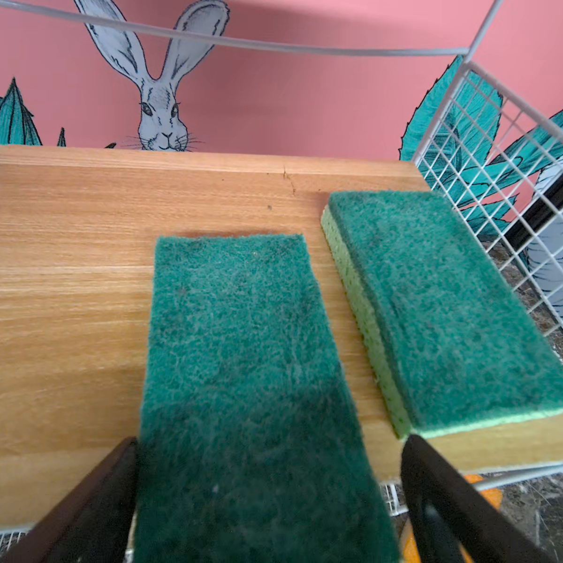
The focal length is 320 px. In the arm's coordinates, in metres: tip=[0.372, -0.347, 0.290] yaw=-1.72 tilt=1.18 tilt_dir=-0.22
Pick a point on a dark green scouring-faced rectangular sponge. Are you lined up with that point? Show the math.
Dark green scouring-faced rectangular sponge: pixel (257, 482)
Where the gripper would land if it went straight down: (265, 455)
Offset right in the picture ≈ -0.003 m
Offset up in the picture ≈ -0.007 m
Picture right, in the arm's axes = (cos(yaw), sin(yaw)) = (cos(-1.72), sin(-1.72)) = (-0.149, -0.989)
Picture up, in the arm's axes = (-sin(yaw), cos(yaw)) = (0.989, -0.149)
Move = offset right * picture right + offset up * picture up = -0.003 * (-0.149, -0.989) + (-0.007) * (0.989, -0.149) = (-0.006, 0.004) m
New position = tip + move = (0.372, -0.347) + (-0.006, 0.004) = (0.366, -0.343) m
Length of the move = sqrt((-0.006)^2 + 0.004^2) = 0.007 m
Lined up (within 0.02 m)? 0.007 < 0.02, so yes
